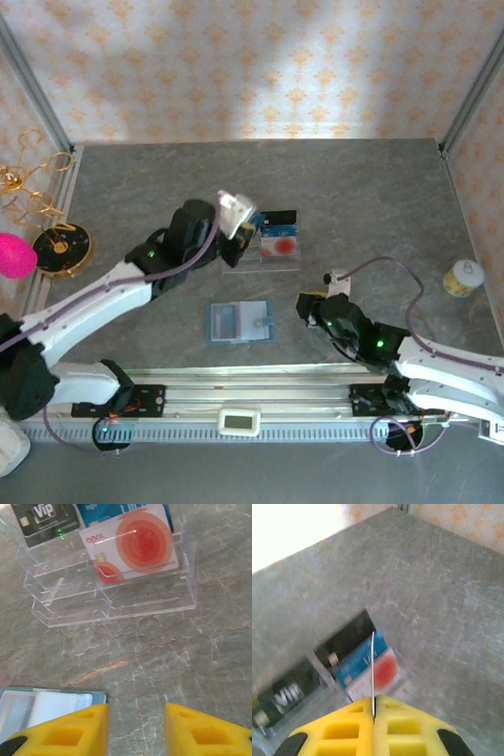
Is the black card marked VIP at <46, 515> beyond where the jaws end up after a 40 centimeters advance along their pointing direction?

no

need to line up on the black card marked VIP at <46, 515>, how much each way
Give it in centimeters. Reply in plain English.

Needs 10.1 centimeters to the left and 8.5 centimeters up to point at the black card marked VIP at <46, 515>.

